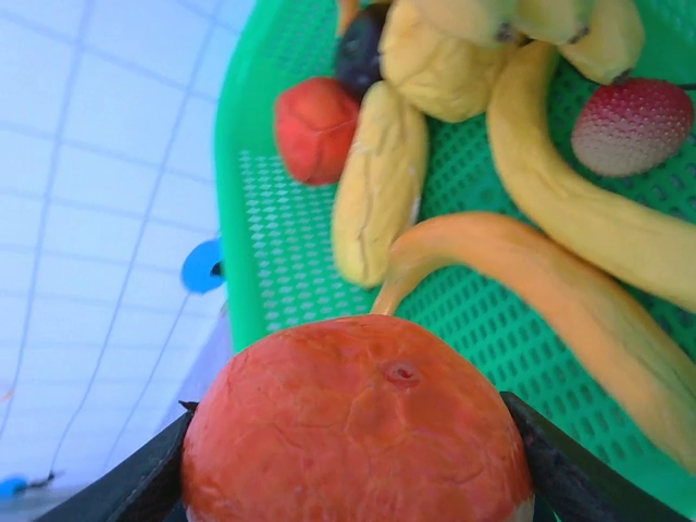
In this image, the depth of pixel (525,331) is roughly 206 mm.
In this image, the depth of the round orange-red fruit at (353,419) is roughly 67 mm.
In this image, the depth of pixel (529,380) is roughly 201 mm.
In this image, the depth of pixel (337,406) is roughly 68 mm.
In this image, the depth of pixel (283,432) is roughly 64 mm.
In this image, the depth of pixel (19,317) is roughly 446 mm.
